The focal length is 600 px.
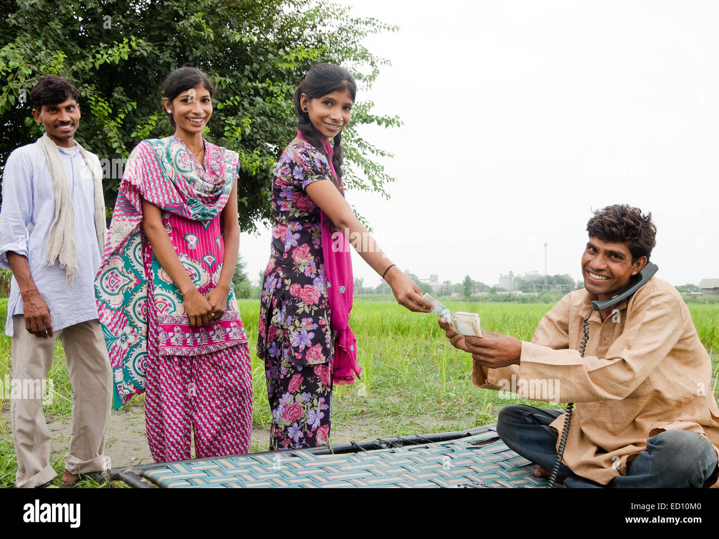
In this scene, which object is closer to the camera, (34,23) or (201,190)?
(201,190)

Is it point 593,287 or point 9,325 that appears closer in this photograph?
point 593,287

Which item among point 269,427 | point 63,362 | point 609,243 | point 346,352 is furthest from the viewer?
point 63,362

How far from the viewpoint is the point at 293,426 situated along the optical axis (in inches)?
99.9

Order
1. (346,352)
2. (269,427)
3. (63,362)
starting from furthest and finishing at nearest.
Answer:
(63,362), (269,427), (346,352)

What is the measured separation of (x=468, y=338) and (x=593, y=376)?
16.8 inches

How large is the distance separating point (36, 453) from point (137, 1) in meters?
6.85

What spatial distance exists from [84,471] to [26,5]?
5.75 metres

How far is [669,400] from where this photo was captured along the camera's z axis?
2.13 meters

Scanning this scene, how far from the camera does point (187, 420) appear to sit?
104 inches

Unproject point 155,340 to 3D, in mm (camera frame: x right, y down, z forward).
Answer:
(-892, 312, 2619)

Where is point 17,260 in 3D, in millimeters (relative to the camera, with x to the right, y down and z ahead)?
(-1580, -43, 2777)

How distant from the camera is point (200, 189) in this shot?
8.74 feet

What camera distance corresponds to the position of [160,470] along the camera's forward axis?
7.59 feet

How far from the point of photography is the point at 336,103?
2.51 metres

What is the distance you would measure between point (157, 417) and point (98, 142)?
5306mm

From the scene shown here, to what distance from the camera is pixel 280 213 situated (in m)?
2.55

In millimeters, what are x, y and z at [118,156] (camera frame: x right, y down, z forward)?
(-2876, -1355, 7174)

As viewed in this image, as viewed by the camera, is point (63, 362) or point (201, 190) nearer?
point (201, 190)

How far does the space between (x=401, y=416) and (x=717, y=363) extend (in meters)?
4.03

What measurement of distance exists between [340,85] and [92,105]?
525cm

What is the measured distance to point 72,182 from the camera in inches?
118

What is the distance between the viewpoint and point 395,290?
7.50 ft
